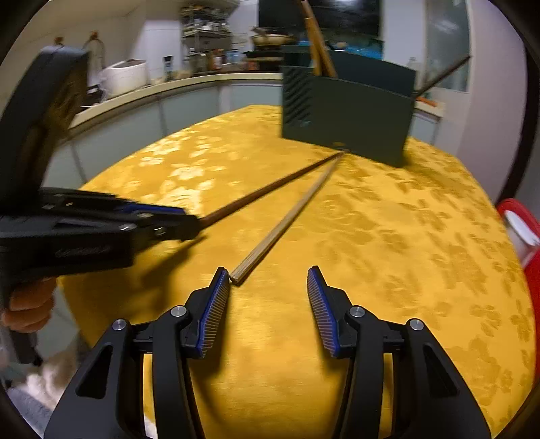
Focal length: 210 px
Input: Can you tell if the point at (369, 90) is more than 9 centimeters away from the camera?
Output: yes
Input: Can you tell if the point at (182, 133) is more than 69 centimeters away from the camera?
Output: no
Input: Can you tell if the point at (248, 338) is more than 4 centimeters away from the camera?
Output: yes
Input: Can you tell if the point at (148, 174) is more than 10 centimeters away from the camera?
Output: yes
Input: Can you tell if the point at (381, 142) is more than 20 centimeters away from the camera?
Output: yes
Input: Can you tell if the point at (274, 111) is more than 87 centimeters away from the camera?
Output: no
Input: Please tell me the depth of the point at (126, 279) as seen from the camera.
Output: 12.2 centimeters
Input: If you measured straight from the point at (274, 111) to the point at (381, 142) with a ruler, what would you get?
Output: 34.6 centimeters
